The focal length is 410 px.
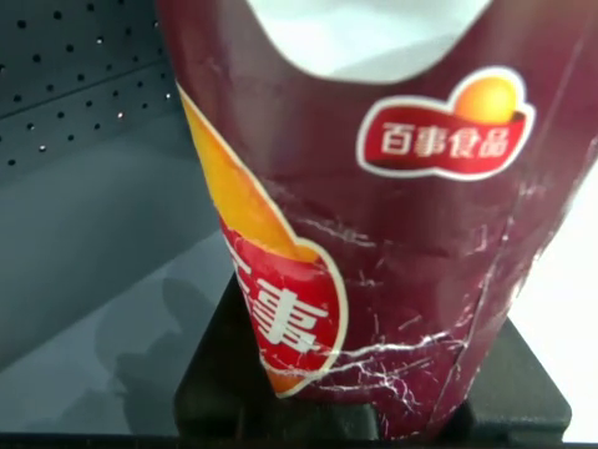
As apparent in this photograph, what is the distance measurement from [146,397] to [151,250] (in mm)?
112

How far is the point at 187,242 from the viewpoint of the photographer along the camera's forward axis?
0.325 metres

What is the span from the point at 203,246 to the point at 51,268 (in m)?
0.105

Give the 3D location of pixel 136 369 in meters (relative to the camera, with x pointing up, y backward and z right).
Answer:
(-0.090, -0.253, -0.100)

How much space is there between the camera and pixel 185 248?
32.1cm

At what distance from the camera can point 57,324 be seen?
264 mm

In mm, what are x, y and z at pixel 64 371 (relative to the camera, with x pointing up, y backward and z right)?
(-88, -246, -141)

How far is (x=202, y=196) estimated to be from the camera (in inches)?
14.16

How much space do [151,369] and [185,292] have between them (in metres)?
0.059

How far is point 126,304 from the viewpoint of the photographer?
28.2cm

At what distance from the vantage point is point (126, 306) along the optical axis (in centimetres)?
28.1

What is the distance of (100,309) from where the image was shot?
27.6cm

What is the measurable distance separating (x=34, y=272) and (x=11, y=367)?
0.222 feet

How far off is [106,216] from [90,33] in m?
0.137

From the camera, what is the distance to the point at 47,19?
11.04 inches

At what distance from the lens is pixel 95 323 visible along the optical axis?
0.269 metres

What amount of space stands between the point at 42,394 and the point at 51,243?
0.369ft

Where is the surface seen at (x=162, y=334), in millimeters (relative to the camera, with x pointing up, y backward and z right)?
(-73, -271, -90)
